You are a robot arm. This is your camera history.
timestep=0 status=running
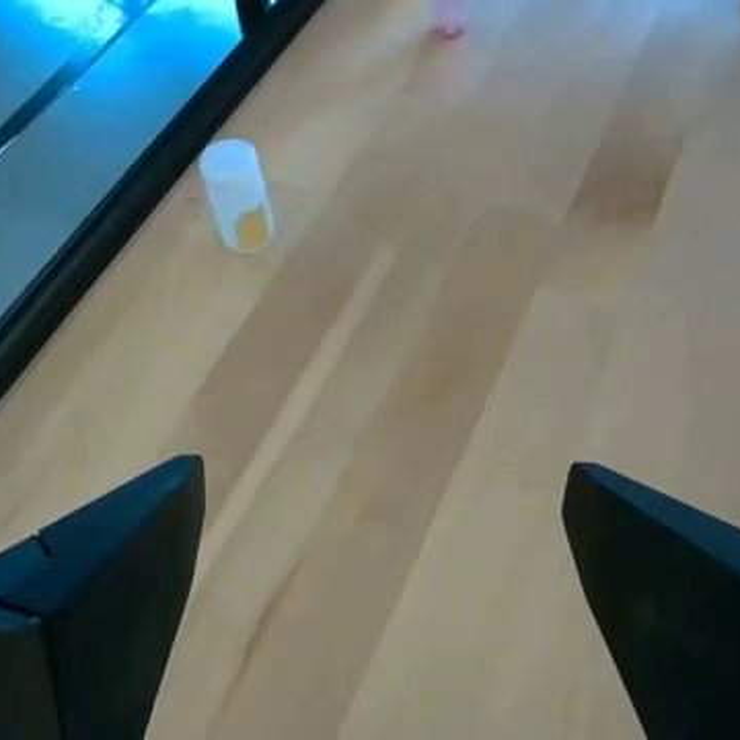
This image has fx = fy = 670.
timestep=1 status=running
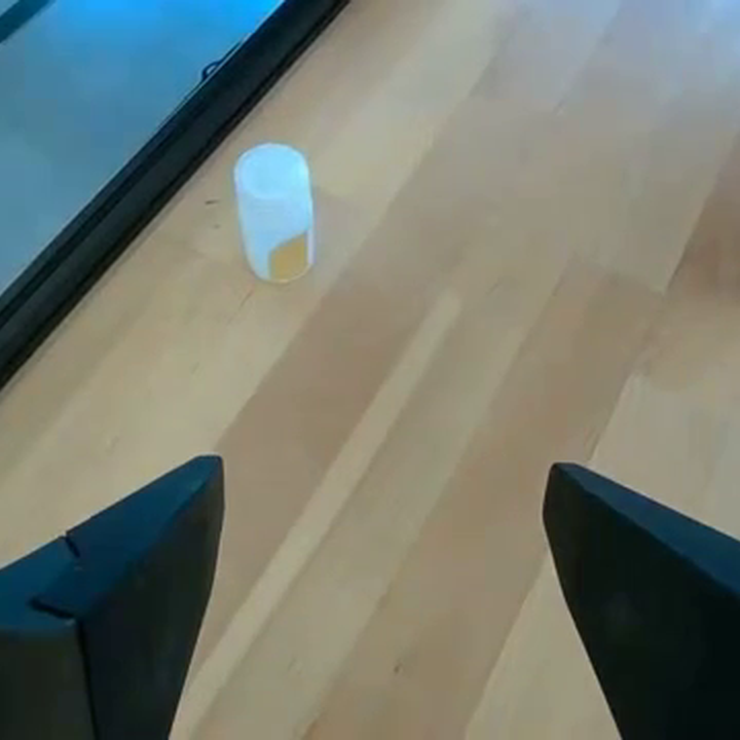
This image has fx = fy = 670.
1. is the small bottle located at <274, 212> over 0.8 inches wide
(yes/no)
yes
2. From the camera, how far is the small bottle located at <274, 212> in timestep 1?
approximately 11.0 inches
